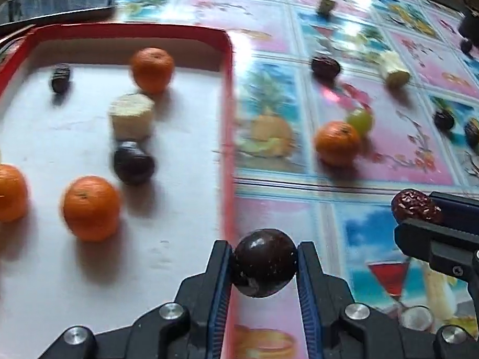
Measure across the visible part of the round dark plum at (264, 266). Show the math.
True size ≈ 2.6 cm
Edge pixels: (264, 228), (264, 298)
Apparent size = 298 - 228 = 70 px
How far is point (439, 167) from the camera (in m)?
0.265
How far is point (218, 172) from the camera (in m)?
0.212
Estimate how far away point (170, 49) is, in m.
0.274
